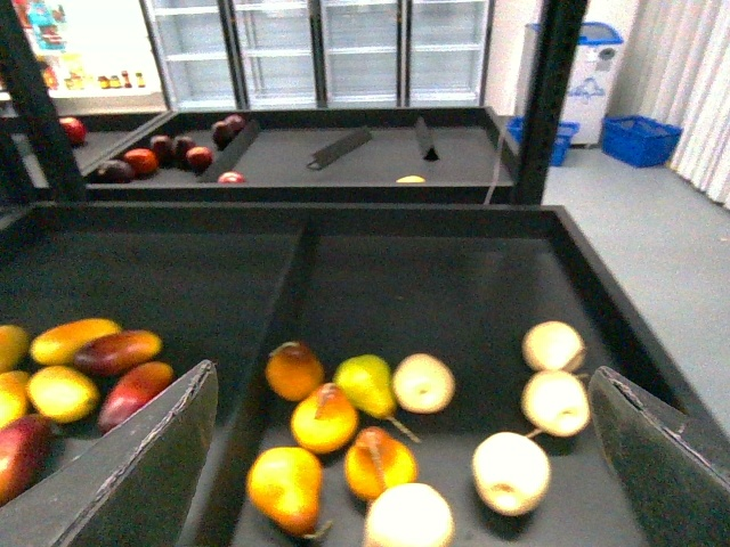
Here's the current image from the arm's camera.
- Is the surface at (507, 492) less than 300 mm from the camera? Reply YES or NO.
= NO.
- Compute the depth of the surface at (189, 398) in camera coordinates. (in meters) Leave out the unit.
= 0.084
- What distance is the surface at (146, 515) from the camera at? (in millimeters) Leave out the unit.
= 73
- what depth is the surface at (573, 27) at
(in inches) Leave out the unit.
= 30.9
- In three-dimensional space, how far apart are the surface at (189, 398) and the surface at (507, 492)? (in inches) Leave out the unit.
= 18.0
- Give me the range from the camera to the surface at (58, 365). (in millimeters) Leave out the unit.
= 662
